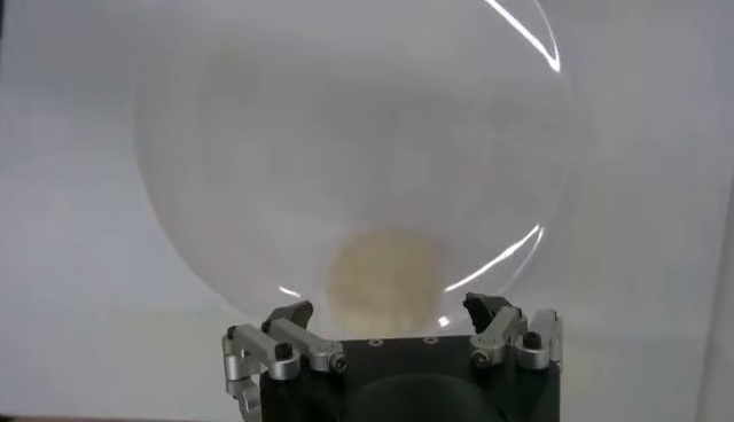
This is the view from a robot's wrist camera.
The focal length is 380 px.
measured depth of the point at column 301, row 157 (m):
0.280
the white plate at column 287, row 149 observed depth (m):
0.278
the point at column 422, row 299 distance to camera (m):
0.298
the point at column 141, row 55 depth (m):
0.260
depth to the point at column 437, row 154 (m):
0.296
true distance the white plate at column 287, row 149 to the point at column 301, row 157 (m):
0.011
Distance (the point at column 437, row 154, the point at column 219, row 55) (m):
0.174
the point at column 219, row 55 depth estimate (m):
0.264
